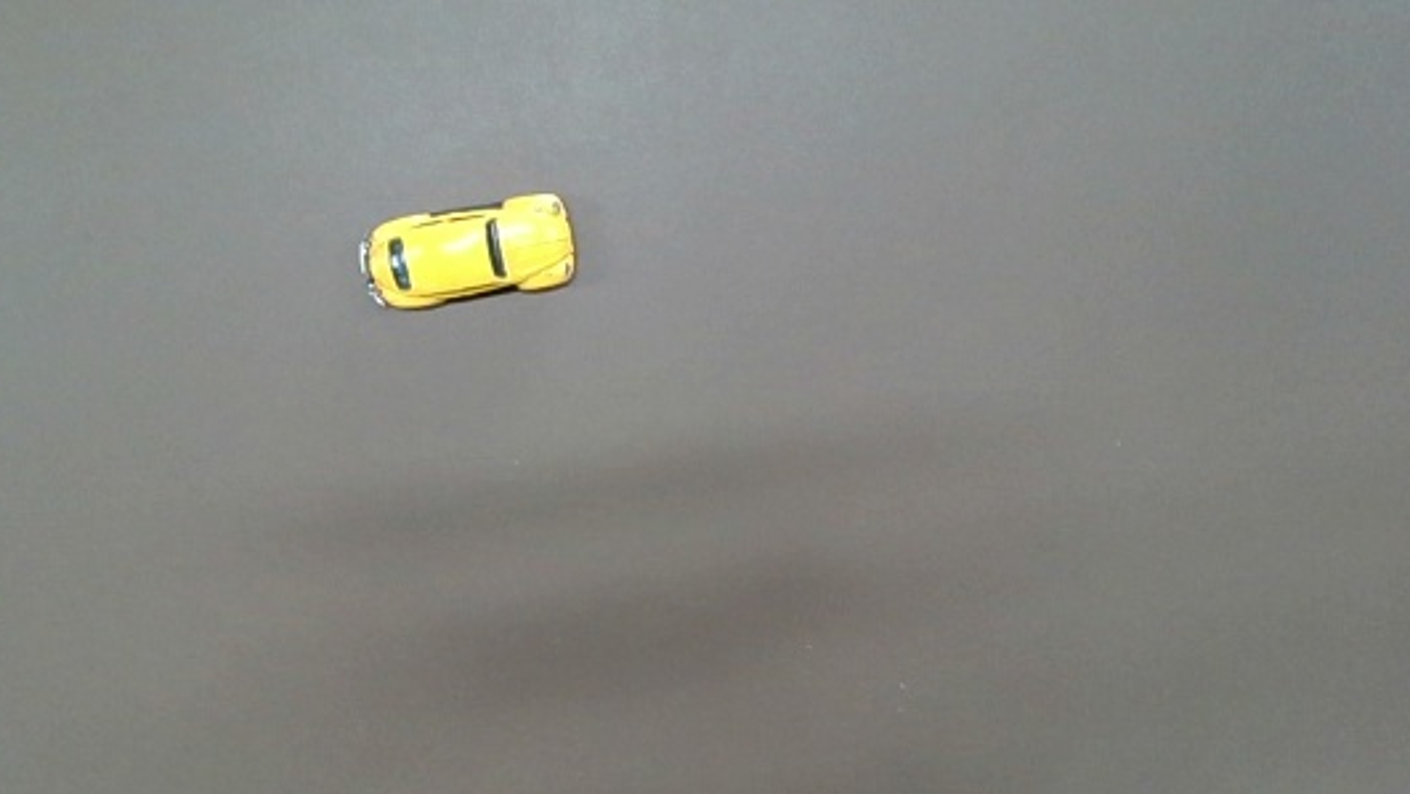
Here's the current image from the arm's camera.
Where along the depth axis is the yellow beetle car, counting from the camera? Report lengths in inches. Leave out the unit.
20.3

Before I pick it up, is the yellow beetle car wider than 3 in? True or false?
False

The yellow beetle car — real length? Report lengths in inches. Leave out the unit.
4.3

